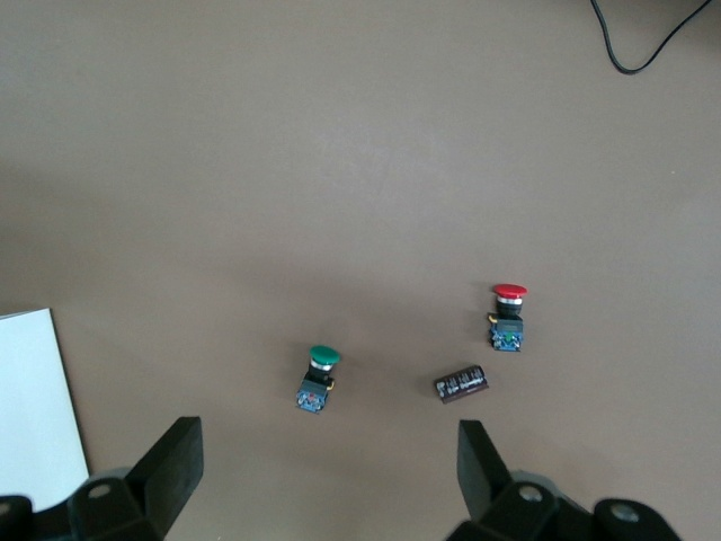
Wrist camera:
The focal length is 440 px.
(1) Which way should a wrist camera swing, left or right, to re-center its view from the green-capped button at pixel (x=321, y=354) to the small dark block at pixel (x=464, y=382)?
Solution: right
(2) If a flashlight at the small dark block at pixel (x=464, y=382) were aimed straight at the green-capped button at pixel (x=321, y=354), which way across the photo would its beam point, left or right?
Solution: left
